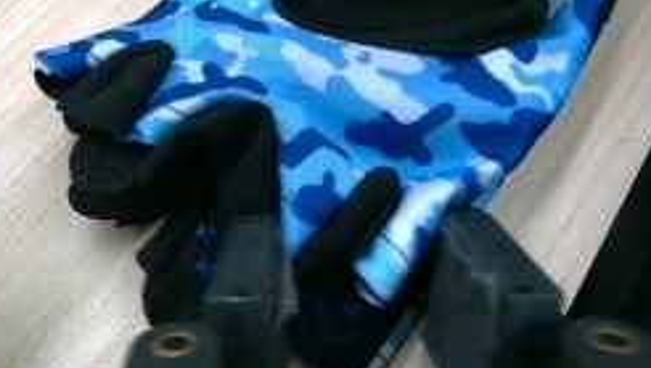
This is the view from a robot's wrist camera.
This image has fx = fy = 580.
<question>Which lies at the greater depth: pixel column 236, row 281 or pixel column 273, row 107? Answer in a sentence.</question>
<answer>I'd go with pixel column 273, row 107.</answer>
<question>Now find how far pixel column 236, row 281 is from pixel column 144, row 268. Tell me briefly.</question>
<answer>42 millimetres</answer>
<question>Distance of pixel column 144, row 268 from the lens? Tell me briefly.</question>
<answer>Approximately 107 millimetres.</answer>
